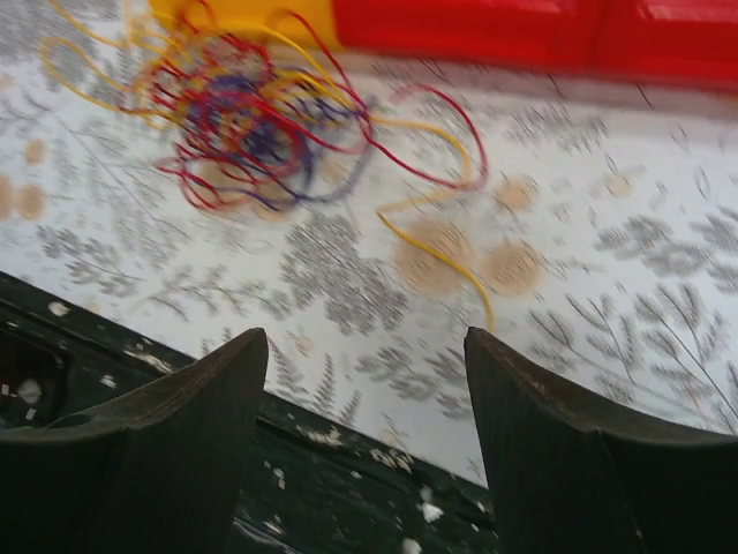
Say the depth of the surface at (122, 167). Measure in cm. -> 31.7 cm or so.
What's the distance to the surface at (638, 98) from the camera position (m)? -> 0.214 m or so.
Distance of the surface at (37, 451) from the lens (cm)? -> Looks like 4.8 cm.
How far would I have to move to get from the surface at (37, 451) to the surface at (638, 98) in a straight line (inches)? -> That's roughly 10.1 in.
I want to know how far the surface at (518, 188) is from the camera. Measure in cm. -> 23.2 cm, roughly.
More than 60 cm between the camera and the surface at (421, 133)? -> No.
